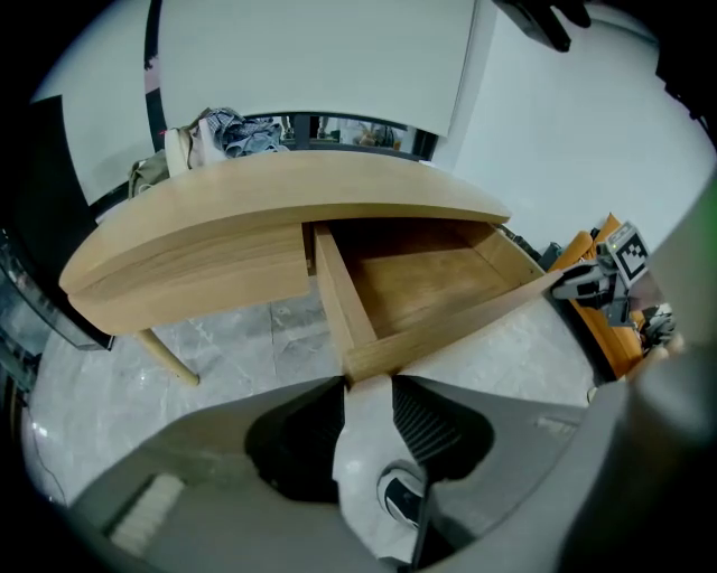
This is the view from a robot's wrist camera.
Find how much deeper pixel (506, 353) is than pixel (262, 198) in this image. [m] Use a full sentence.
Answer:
Along the optical axis, pixel (506, 353) is offset behind pixel (262, 198) by 0.415 metres.
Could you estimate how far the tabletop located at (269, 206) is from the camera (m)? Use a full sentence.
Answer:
The camera is separated from the tabletop located at (269, 206) by 0.120 metres.
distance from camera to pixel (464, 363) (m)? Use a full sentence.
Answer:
Measured from the camera, pixel (464, 363) is 0.508 metres away.
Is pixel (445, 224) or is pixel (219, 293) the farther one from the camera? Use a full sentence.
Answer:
As for pixel (445, 224) and pixel (219, 293), the farther away is pixel (445, 224).
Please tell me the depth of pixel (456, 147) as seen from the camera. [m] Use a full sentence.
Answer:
The depth of pixel (456, 147) is 0.809 metres.
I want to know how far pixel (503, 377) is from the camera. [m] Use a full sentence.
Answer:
The scene depth at pixel (503, 377) is 0.476 metres.
